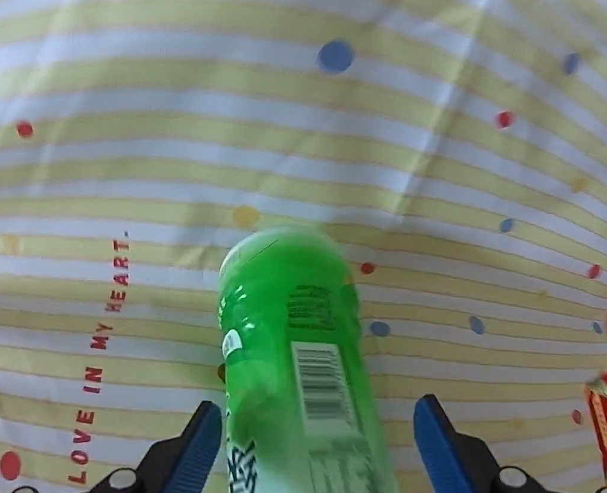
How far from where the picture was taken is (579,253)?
0.239 meters

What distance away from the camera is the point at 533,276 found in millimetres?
248

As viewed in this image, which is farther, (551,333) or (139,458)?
(551,333)

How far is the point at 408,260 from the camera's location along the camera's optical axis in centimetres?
23.1

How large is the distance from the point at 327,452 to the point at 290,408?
0.019 meters

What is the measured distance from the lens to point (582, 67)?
15.0cm

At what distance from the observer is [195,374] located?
0.541 ft

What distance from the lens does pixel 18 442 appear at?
12.0 cm

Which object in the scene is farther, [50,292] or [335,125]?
[50,292]

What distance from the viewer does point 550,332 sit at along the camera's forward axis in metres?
0.247

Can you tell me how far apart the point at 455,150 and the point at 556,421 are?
0.637 feet

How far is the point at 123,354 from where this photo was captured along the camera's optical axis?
166mm

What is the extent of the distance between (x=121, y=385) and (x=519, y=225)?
0.860 feet

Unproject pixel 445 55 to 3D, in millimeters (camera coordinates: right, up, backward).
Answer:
(63, 91, -144)

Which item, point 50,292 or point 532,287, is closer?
point 50,292

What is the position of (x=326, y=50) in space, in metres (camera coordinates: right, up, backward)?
(0.009, 0.083, -0.138)

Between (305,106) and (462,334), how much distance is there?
17.3cm

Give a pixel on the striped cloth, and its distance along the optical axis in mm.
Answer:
(199,94), 143 mm
